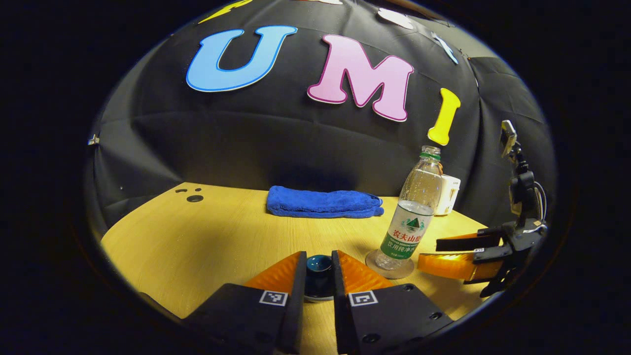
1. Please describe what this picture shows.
The picture shows a fisheye view of a wooden table with a clear plastic bottle, a folded blue cloth and black grippers with orange fingers, in front of a dark backdrop bearing colourful letters.
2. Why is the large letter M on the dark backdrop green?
The large letter M on the backdrop is not green but pink.
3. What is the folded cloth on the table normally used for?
A cloth of this kind is normally used for wiping or drying things.
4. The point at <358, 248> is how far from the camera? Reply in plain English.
The depth of the point at <358, 248> is 283 mm.
